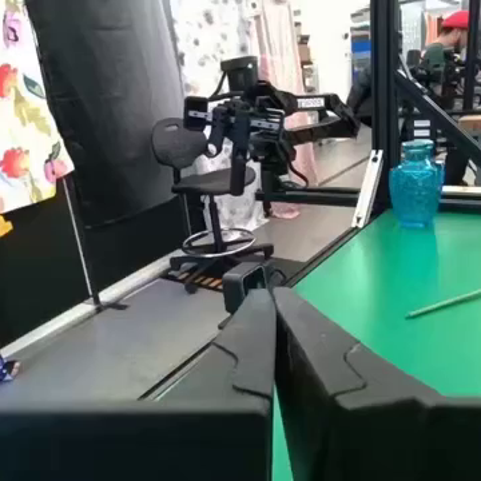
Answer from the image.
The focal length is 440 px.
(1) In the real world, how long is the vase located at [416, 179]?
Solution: Around 136 mm
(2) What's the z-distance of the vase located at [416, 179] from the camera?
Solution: Around 669 mm
